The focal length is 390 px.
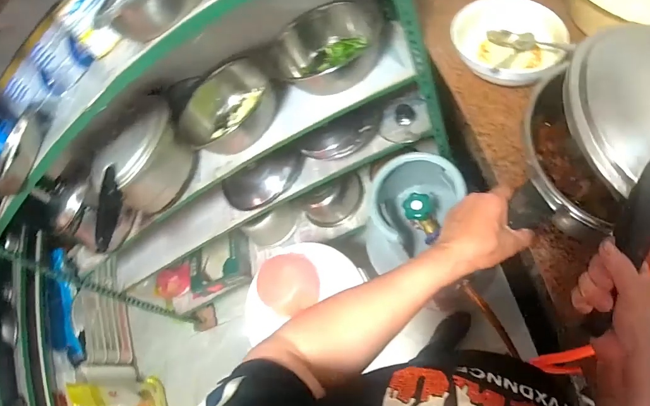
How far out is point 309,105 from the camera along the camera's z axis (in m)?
0.91

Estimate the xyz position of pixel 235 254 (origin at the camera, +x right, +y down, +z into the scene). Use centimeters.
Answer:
(-32.0, 16.7, 135.3)

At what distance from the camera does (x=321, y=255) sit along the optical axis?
1.18 metres

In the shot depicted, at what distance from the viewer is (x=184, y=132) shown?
0.94 m

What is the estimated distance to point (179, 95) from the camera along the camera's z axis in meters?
0.92

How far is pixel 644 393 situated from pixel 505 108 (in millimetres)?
515

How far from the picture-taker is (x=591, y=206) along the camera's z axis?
438 mm

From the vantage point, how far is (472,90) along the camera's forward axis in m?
0.64

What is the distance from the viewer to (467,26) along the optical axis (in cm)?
61.4

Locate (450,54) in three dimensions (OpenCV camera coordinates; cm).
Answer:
(21.2, -28.1, 66.1)

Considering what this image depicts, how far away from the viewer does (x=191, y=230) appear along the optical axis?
1.26 m

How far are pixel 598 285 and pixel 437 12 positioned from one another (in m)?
0.64

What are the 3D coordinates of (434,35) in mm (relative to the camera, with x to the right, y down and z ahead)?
(192, -338, 706)

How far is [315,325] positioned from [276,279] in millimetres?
717

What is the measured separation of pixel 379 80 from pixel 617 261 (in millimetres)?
724

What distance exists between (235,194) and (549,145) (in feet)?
2.96

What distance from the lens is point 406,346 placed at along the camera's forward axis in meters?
1.25

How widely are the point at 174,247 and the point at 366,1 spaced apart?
3.117 feet
